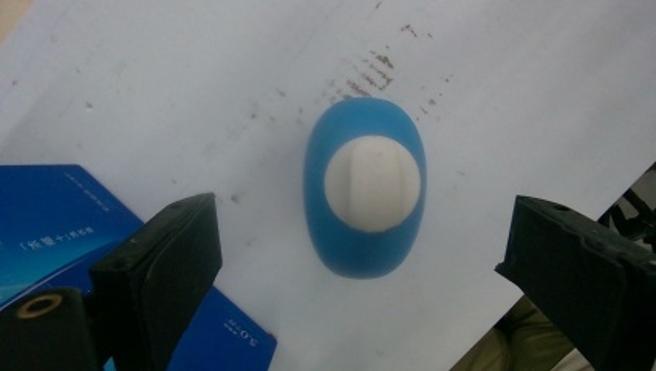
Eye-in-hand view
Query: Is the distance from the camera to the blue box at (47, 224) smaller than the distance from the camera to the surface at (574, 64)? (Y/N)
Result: Y
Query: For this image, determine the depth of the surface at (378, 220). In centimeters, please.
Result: That's 11 cm.
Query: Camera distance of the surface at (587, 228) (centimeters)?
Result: 7 cm from the camera.
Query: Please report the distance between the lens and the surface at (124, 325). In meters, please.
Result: Depth: 0.06 m.
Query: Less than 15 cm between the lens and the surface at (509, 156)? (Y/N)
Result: N
